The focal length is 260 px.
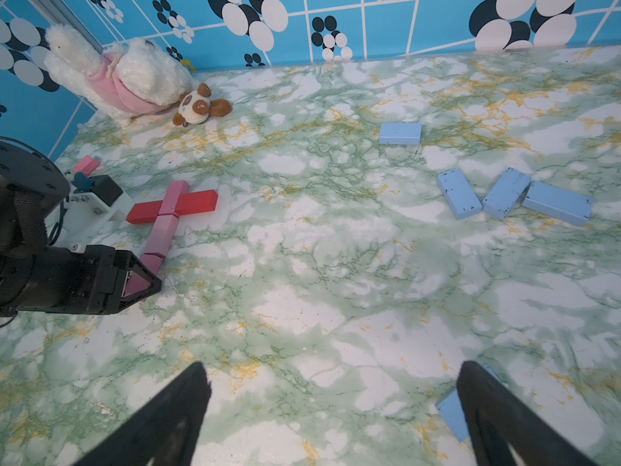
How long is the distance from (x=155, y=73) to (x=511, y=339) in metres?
0.643

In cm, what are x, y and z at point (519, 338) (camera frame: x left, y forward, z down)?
(-20.6, 24.6, 9.7)

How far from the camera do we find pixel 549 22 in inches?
15.84

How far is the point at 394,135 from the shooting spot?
37.7 cm

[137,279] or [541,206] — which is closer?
[541,206]

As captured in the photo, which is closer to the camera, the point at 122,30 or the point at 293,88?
the point at 293,88

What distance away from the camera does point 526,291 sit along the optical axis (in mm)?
261

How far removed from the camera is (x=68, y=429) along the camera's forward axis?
319mm

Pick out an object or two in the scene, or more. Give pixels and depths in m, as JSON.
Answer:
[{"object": "white plush toy", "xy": [142, 76], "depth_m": 0.473}]

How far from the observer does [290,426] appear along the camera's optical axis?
26.2cm

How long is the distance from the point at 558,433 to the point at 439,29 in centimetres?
58.6

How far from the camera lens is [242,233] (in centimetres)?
38.4

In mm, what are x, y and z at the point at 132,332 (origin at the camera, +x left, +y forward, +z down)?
(230, 356, 120)

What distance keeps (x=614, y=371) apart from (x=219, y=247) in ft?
1.455

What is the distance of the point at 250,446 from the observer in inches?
10.39

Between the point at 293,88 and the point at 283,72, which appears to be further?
the point at 283,72

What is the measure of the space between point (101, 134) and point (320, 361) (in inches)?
25.88

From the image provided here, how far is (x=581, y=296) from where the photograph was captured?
24.7 centimetres
